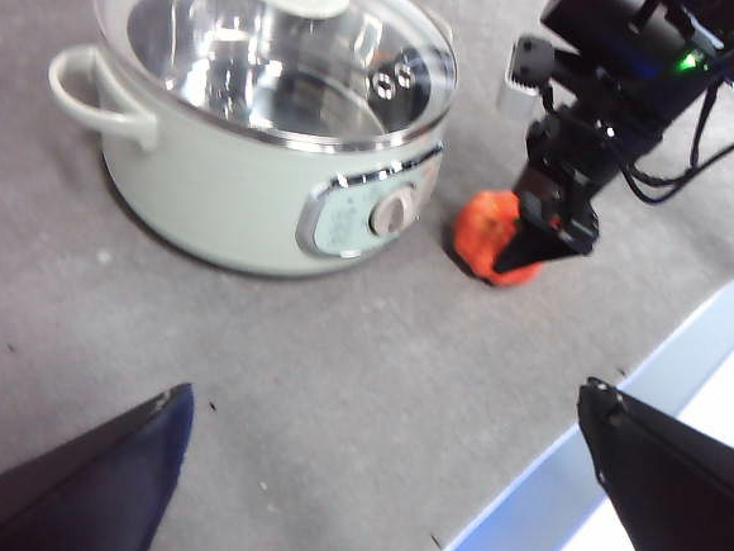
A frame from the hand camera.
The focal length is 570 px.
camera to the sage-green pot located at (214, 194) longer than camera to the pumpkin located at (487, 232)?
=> No.
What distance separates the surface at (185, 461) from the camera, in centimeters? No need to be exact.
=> It's 34 centimeters away.
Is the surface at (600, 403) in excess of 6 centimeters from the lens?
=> Yes.
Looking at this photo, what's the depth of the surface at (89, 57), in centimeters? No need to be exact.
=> Maybe 36 centimeters.
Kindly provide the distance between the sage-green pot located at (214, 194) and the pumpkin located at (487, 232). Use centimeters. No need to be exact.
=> Estimated: 22 centimeters.
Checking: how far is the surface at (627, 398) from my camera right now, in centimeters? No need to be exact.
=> 12 centimeters from the camera.
